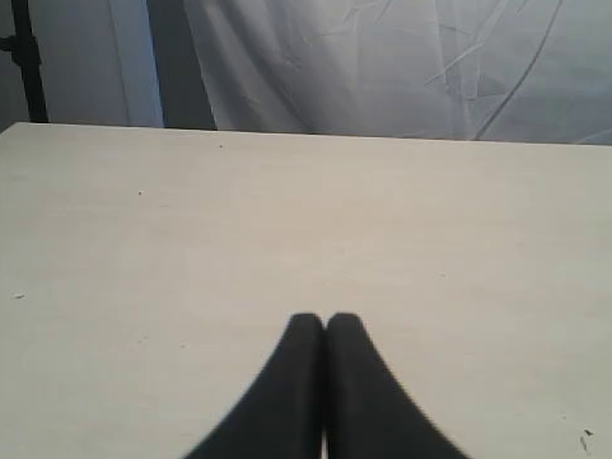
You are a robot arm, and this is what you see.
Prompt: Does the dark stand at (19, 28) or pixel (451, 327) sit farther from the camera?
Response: The dark stand at (19, 28).

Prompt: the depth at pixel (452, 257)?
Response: 18.5in.

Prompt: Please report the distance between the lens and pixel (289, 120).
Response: 32.6in.

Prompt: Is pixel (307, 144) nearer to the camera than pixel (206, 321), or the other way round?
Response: Pixel (206, 321).

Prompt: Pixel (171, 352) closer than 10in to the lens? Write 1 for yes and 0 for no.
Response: 0

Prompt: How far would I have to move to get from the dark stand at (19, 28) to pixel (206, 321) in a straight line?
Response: 22.3in.

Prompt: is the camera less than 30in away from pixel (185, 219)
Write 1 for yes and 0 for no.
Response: 1

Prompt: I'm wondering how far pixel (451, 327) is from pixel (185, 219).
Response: 9.5in.

